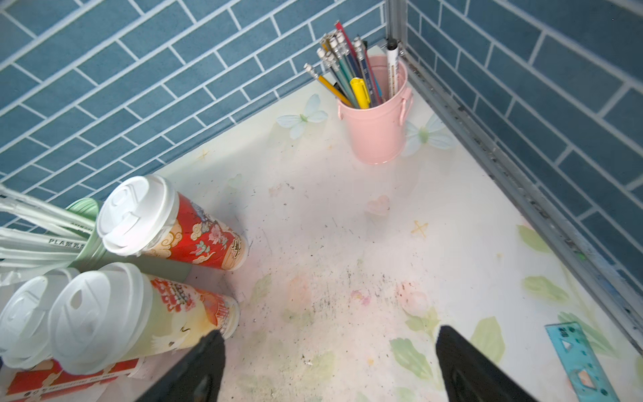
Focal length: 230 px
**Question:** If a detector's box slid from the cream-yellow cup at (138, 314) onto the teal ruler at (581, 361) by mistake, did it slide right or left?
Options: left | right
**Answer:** right

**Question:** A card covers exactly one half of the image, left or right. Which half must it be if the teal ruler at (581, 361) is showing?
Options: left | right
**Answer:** left

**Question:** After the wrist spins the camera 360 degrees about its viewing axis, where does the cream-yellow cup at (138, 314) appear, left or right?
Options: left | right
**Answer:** left

